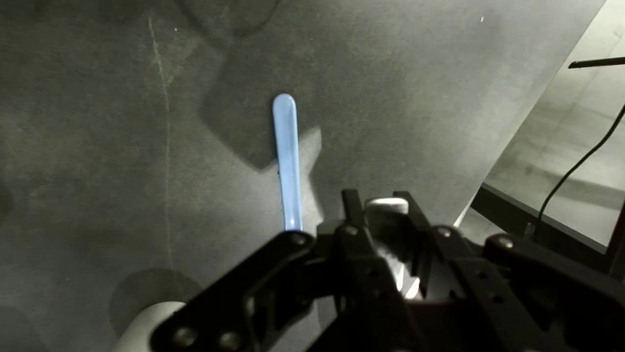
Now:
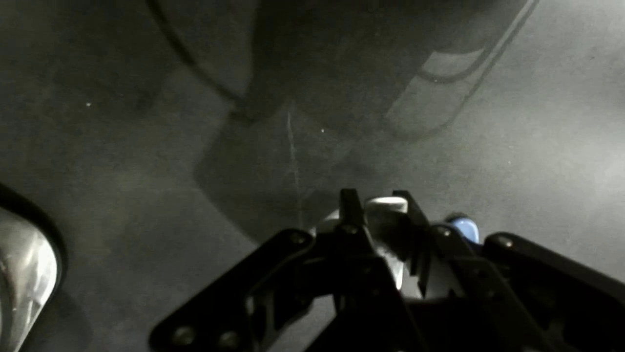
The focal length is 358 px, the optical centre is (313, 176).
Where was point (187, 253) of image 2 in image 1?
[84, 130]
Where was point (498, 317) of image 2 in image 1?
on the gripper
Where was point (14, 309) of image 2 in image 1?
out of view
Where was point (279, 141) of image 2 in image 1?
[144, 38]
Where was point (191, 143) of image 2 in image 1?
[78, 41]
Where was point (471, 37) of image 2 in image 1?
out of view
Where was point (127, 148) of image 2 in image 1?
[28, 46]
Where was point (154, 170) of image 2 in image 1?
[51, 64]
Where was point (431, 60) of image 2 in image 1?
out of view
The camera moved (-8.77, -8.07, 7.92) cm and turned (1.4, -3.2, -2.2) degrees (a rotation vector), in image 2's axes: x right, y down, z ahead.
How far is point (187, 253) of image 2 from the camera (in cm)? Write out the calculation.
Match in image 1: (84, 130)
Lens distortion: small
Without the rotation = (84, 130) rotated by (-1.4, 3.2, 2.2) degrees = (114, 132)
Disparity in y = 132 − 253 = -121 px
Pixels from centre = 132 − 176 = -44 px
Depth = (focal length × move down − pixels from centre × move ahead) ÷ disparity = (358 × (-8.07) − (-44) × 7.92) ÷ (-121) = (-2889.06 − (-348.48)) ÷ (-121) = -2540.58 ÷ (-121) = 21.0 cm
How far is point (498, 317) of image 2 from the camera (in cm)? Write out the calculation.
Match in image 1: it moves with the camera, so can't triangulate
Depth ≈ 7.8 cm
